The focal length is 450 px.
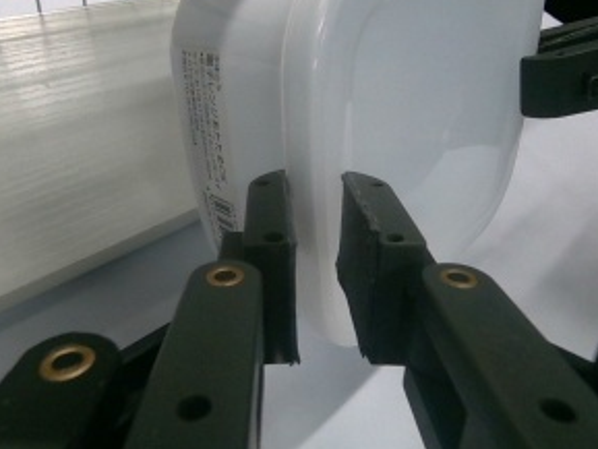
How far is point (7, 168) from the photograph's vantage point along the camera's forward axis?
0.579 ft

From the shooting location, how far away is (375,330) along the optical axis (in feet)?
0.28

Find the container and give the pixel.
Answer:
(406,87)

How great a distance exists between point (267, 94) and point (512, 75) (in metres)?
0.11

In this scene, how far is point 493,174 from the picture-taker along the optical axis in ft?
0.61

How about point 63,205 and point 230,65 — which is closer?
point 230,65

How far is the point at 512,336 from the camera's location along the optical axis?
0.206 ft

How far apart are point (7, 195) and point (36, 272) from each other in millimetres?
38

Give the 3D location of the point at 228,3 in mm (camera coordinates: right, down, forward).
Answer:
(-17, -52, 105)

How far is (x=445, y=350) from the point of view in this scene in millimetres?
66

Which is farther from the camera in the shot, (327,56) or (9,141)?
(9,141)

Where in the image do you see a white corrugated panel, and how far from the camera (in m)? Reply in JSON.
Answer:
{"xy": [3, 160], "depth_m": 0.178}

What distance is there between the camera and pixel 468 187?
7.23 inches

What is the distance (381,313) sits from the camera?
8.4 cm

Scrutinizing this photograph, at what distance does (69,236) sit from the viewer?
0.17 m

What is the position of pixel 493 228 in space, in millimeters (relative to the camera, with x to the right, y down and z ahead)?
(109, 2, 255)

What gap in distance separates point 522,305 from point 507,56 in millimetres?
126

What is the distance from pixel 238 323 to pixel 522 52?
6.05 inches

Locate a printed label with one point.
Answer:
[210, 139]
